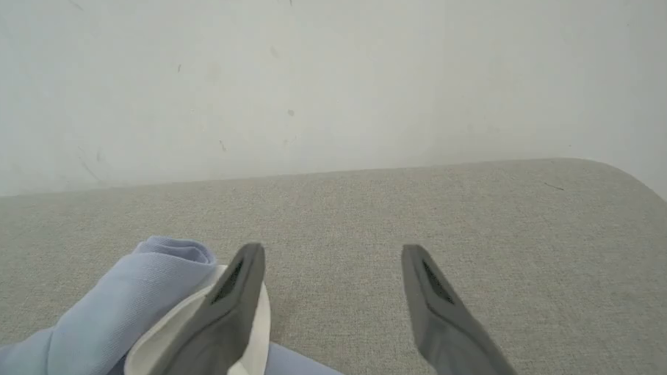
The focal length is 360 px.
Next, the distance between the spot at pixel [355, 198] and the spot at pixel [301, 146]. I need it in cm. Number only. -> 21.9
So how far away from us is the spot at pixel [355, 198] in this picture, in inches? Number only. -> 16.2
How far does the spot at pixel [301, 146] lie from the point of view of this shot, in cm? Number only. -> 60.1
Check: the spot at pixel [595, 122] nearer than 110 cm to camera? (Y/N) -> Y
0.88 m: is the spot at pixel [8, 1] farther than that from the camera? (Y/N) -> N
